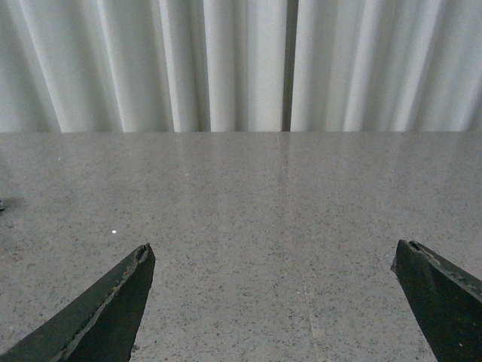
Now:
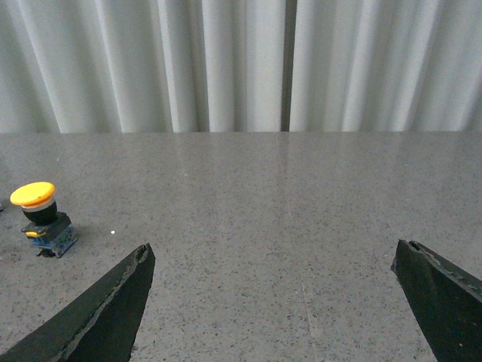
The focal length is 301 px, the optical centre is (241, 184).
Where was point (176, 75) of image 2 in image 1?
[177, 74]
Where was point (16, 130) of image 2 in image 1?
[18, 129]
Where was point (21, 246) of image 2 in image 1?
[22, 245]
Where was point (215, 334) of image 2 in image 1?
[217, 334]
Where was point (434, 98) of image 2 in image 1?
[436, 98]
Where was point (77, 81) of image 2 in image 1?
[78, 80]
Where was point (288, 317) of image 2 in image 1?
[290, 317]
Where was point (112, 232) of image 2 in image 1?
[113, 232]
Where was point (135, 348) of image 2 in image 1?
[136, 347]
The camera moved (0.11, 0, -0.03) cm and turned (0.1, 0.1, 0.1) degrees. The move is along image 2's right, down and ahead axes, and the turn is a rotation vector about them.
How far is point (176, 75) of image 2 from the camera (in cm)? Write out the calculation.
Match in image 1: (177, 74)
Lens distortion: small
With the camera's turn undone = (177, 74) rotated by (-0.1, -0.1, -0.1) degrees = (176, 75)
Shift in x = 176 - 176 = 0 px, too small to triangulate
Depth ≈ 62.5 cm
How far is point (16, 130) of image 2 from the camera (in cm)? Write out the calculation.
Match in image 1: (18, 129)
Lens distortion: small
With the camera's turn undone = (18, 129) rotated by (-0.1, -0.1, -0.1) degrees = (17, 130)
Shift in x = 17 - 16 = 1 px, too small to triangulate
Depth ≈ 70.0 cm
